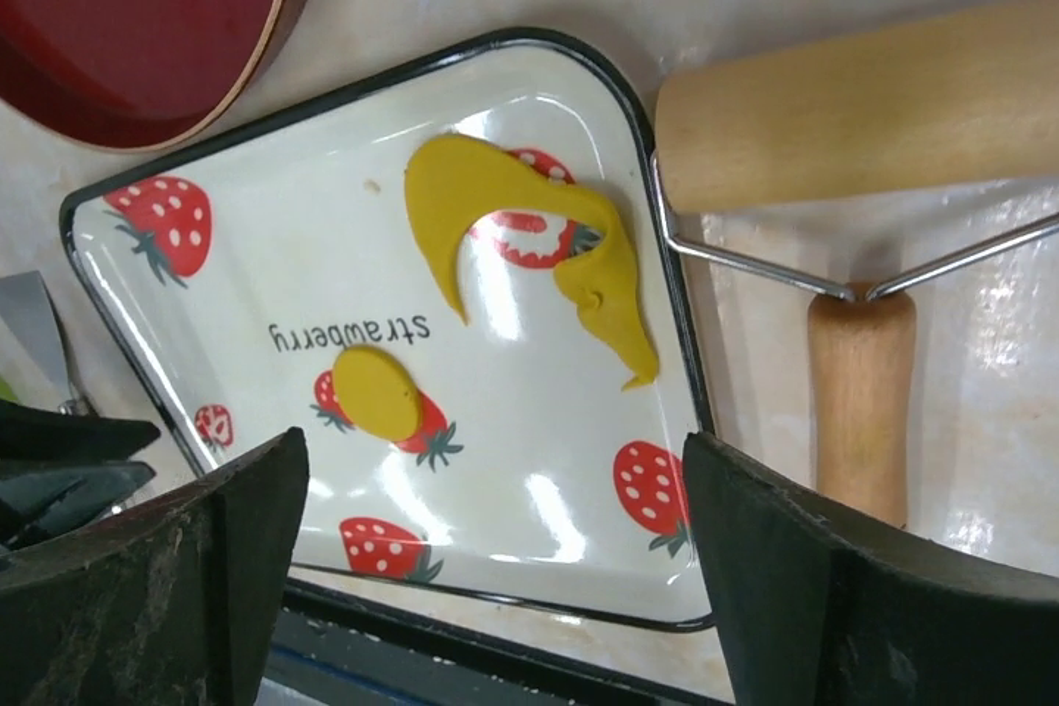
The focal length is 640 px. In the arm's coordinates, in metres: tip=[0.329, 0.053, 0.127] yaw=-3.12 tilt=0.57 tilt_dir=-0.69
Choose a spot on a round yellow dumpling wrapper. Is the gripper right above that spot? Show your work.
Round yellow dumpling wrapper: pixel (375, 389)
Where the gripper would land: (623, 291)
Offset right in the image ≈ -0.125 m
Offset up in the image ≈ -0.080 m
Image right, in the arm's axes = (cos(yaw), sin(yaw)) = (cos(-3.12), sin(-3.12)) = (-1.000, -0.022)
Image up, in the arm's axes = (-sin(yaw), cos(yaw)) = (0.022, -1.000)
Move = offset right × image right + offset up × image up = -0.125 × (-1.000, -0.022) + (-0.080) × (0.022, -1.000) = (0.123, 0.083) m
Goal = tip + move = (0.329, 0.053) + (0.123, 0.083) = (0.452, 0.136) m
Length of the move = √(0.123² + 0.083²) = 0.148 m
Lined up (within 0.02 m)? 0.148 ≥ 0.02, so no
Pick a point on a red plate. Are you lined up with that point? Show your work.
Red plate: pixel (124, 72)
Where the gripper would land: (623, 291)
Offset right in the image ≈ -0.252 m
Offset up in the image ≈ 0.062 m
Image right, in the arm's axes = (cos(yaw), sin(yaw)) = (cos(-3.12), sin(-3.12)) = (-1.000, -0.022)
Image up, in the arm's axes = (-sin(yaw), cos(yaw)) = (0.022, -1.000)
Move = offset right × image right + offset up × image up = -0.252 × (-1.000, -0.022) + 0.062 × (0.022, -1.000) = (0.253, -0.056) m
Goal = tip + move = (0.329, 0.053) + (0.253, -0.056) = (0.582, -0.003) m
Length of the move = √(0.253² + (-0.056)²) = 0.259 m
Lined up (within 0.02 m)? 0.259 ≥ 0.02, so no
